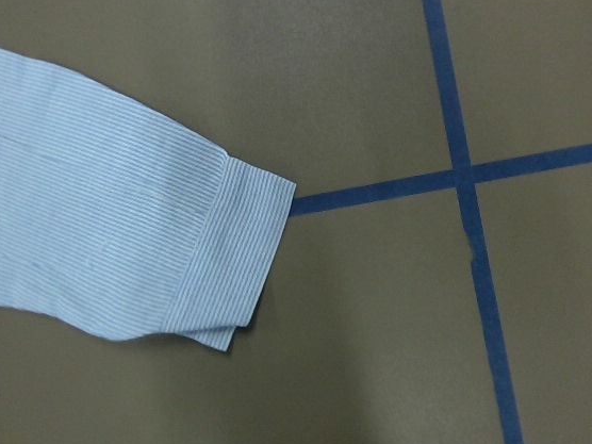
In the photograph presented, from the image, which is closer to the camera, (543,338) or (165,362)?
(543,338)

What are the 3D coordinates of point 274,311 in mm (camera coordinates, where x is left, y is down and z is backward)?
(13, 52, -285)

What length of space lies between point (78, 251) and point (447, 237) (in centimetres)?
21.6

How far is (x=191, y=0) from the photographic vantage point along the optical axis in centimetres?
28.7

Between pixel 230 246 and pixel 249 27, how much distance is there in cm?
12.8

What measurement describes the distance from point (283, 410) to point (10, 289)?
18.0 centimetres

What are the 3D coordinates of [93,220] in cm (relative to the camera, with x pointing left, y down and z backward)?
(12.2, -0.1, -29.5)

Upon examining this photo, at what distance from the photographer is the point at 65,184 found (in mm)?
295

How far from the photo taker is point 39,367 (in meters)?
0.299

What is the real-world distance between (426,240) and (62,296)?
8.43 inches

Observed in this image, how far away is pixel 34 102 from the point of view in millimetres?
297

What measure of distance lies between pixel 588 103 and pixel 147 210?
0.831 ft

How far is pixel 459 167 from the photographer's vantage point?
27.3cm

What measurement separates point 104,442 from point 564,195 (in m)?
0.299

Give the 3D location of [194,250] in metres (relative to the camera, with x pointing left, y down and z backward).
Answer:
(0.059, 0.017, -0.283)

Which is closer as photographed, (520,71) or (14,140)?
(520,71)

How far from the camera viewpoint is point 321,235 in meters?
0.282

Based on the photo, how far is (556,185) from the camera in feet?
0.882

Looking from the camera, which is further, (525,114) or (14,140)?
(14,140)

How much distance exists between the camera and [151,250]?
0.937 ft

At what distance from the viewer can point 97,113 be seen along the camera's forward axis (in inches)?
11.46
